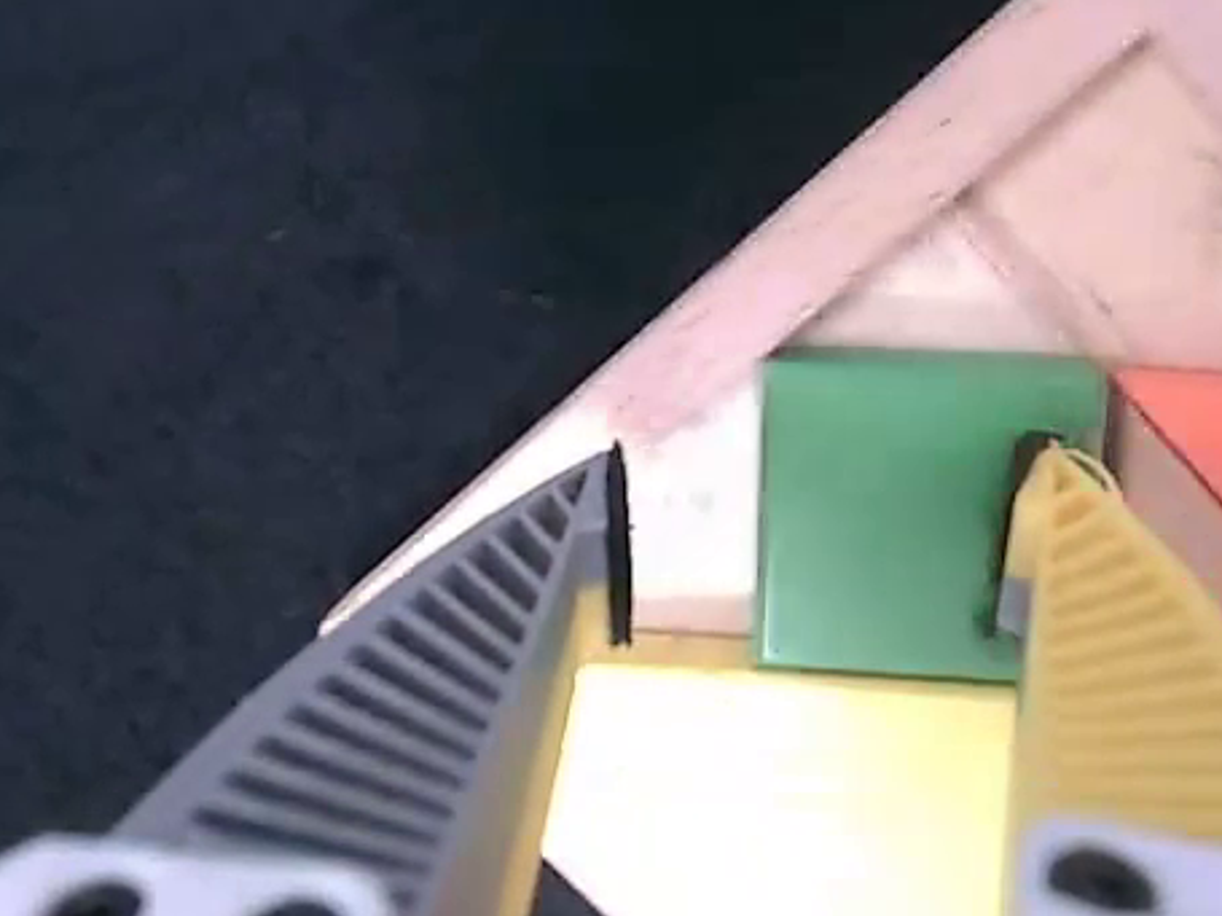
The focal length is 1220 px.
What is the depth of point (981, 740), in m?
0.133
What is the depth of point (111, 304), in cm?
13.6
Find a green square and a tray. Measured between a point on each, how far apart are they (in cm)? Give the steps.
Green square: pixel (903, 517), depth ≈ 12.9 cm
Tray: pixel (930, 132), depth ≈ 11.8 cm
Gap across the image ≈ 3.9 cm
Depth gap = 12.9 − 11.8 = 1.1 cm
Total distance = √(gap across the image² + depth gap²) = √(3.9² + 1.1²) = 4.1 cm
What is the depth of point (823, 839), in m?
0.139
